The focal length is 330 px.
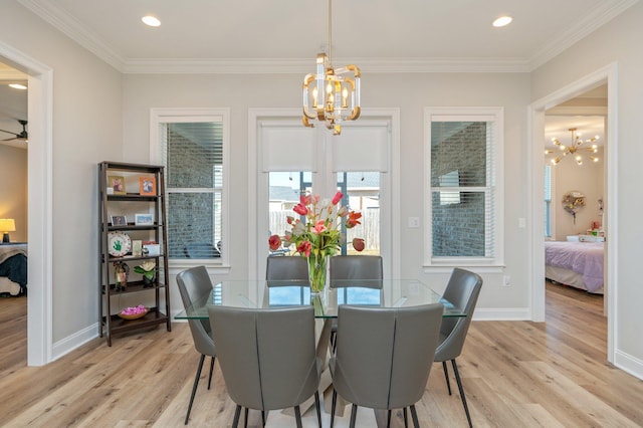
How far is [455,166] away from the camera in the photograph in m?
3.79

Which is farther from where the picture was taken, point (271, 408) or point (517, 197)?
point (517, 197)

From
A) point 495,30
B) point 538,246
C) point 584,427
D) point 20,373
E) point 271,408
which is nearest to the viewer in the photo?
point 271,408

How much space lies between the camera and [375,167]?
3777mm

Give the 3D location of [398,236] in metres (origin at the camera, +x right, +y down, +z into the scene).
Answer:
(0.86, 0.25, 3.66)

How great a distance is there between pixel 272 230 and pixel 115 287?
68.1 inches

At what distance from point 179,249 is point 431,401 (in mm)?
3012

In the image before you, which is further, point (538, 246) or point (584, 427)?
point (538, 246)

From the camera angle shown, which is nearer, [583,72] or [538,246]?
[583,72]

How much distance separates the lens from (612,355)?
2.66 meters

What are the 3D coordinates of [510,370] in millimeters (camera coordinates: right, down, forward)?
(1489, 1228, 2572)

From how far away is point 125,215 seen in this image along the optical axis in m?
3.67

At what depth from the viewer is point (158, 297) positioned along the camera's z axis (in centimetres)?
352

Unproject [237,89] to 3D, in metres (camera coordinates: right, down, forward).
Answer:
(-0.95, -1.41, 3.71)

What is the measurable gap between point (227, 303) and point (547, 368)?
8.32ft

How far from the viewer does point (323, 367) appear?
1.88m

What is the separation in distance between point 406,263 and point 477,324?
39.8 inches

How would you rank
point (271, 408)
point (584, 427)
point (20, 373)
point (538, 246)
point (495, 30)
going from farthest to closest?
1. point (538, 246)
2. point (495, 30)
3. point (20, 373)
4. point (584, 427)
5. point (271, 408)

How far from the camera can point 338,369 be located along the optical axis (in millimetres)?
1570

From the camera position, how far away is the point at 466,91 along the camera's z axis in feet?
12.2

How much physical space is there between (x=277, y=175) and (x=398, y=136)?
144 cm

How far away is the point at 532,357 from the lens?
9.21ft

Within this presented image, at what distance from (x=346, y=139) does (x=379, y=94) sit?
608 mm
